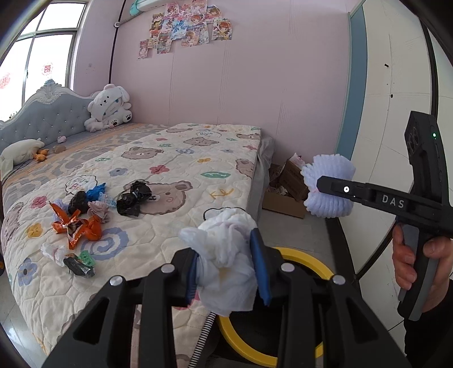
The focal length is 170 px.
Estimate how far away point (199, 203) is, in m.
0.479
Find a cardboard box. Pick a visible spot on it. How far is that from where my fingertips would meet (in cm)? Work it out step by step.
Where the fingertips would meet: pixel (226, 238), depth ≈ 13.1 cm
Cardboard box: pixel (285, 205), depth ≈ 144.6 cm
Ahead = object depth − fingertip depth = 144.6 − 13.1 = 131.5 cm
Right of the fingertips ≈ 50.9 cm
Down from the fingertips ≈ 7.2 cm
Straight-line distance = √(ahead² + right² + down²) = √(131.5² + 50.9² + 7.2²) = 141.2 cm
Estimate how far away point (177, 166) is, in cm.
70.3
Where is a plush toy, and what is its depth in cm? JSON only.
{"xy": [109, 109], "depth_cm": 162.3}
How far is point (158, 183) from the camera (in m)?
0.559
